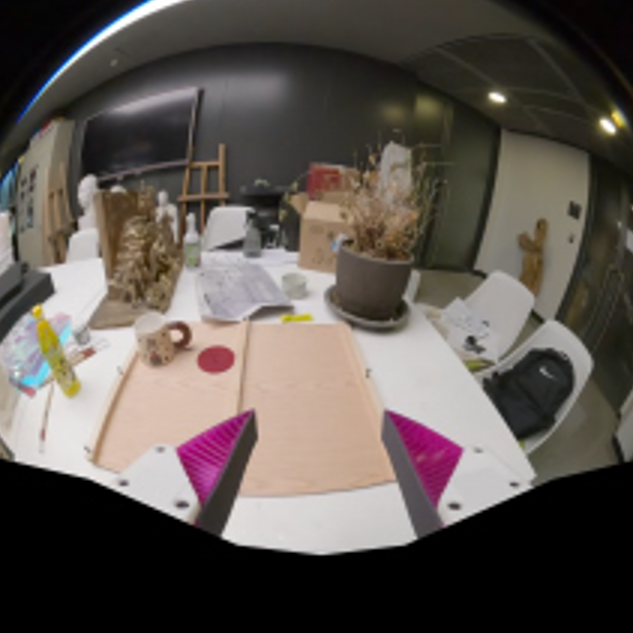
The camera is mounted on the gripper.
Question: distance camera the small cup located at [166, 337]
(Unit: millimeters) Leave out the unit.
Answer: 514

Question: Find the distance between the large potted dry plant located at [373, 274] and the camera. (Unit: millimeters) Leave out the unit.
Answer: 667

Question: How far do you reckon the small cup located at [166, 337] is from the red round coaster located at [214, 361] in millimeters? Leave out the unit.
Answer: 124

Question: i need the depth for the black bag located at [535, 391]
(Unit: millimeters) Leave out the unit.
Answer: 703

